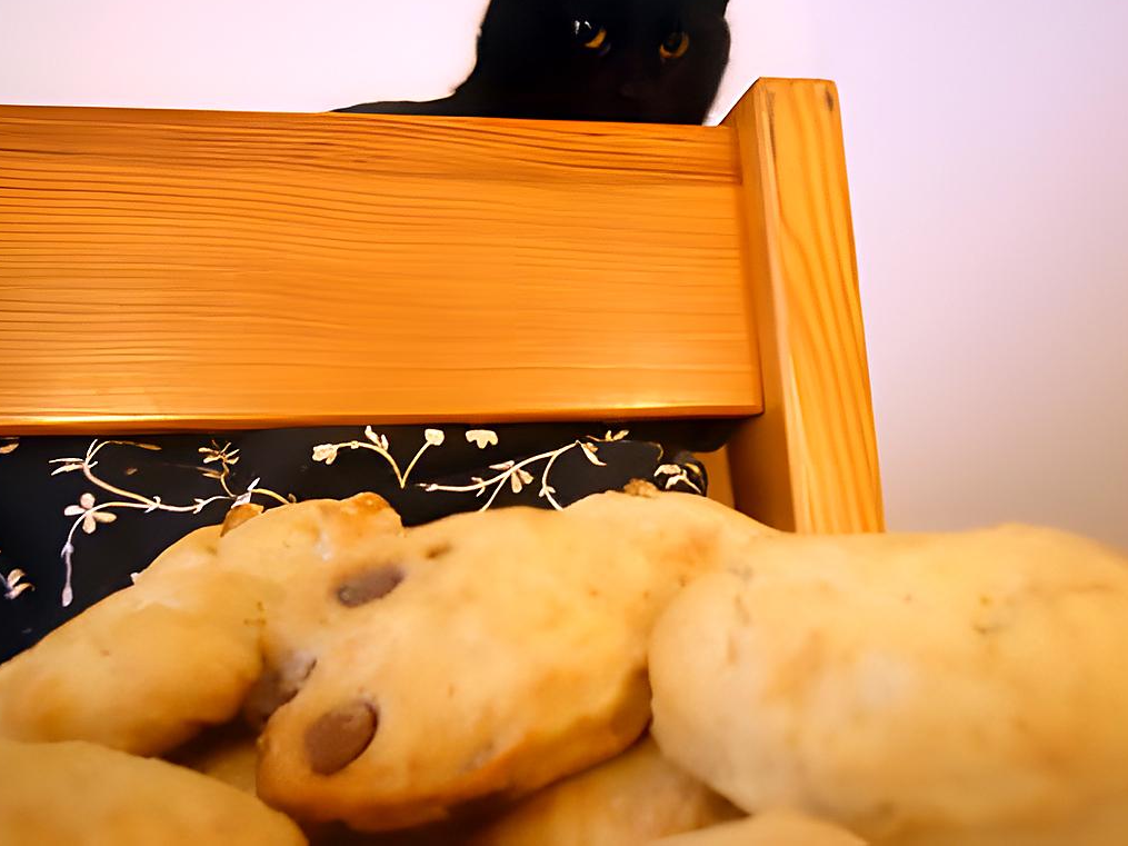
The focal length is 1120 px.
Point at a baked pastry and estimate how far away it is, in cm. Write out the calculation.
Location: (473, 658)
Edges: (257, 774), (745, 518)
Span in the image = √((745 - 257)² + (774 - 518)²) = 551 px
Physical span ≈ 9.4 cm
Depth = focal length × physical span / span in the image = 1120 × 9.4 / 551 = 19.1 cm
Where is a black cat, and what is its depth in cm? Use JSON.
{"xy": [596, 23], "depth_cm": 49.5}
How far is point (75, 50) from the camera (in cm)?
48.9
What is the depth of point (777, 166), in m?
0.363
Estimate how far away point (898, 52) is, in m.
0.519
